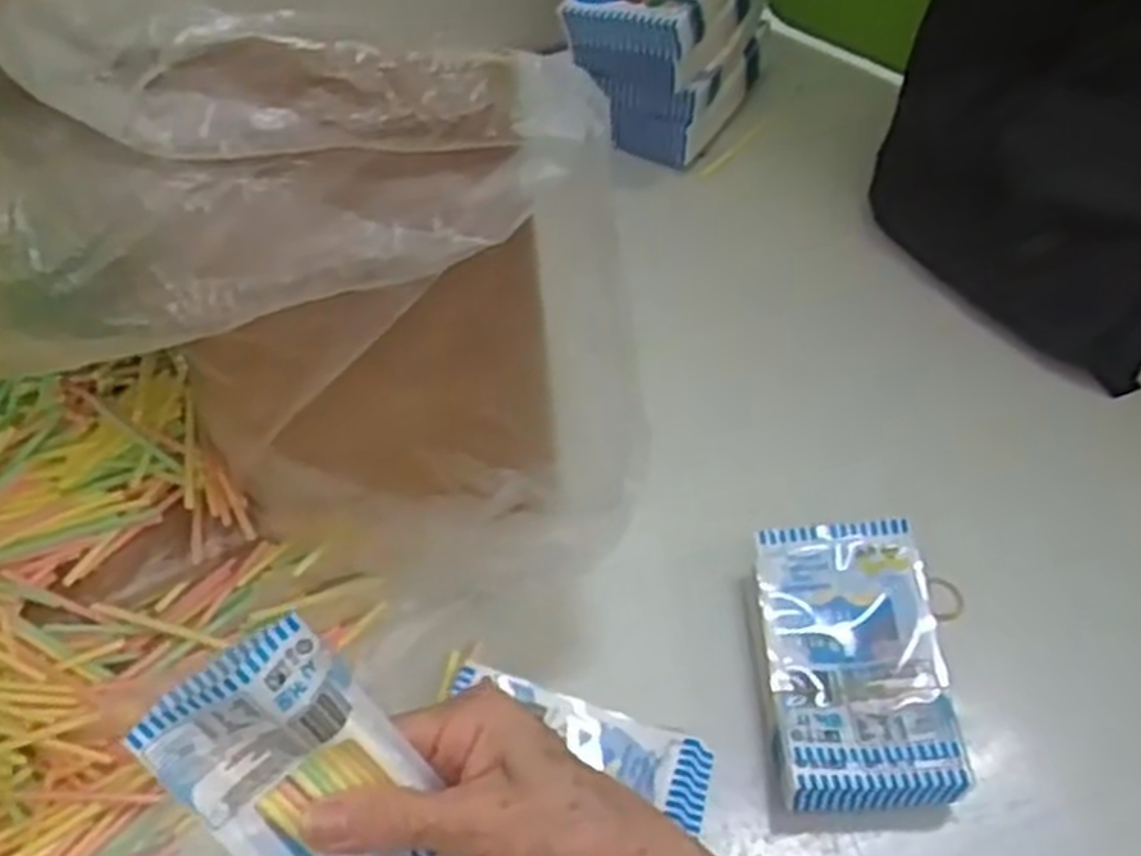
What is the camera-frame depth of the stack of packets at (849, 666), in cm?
46.3
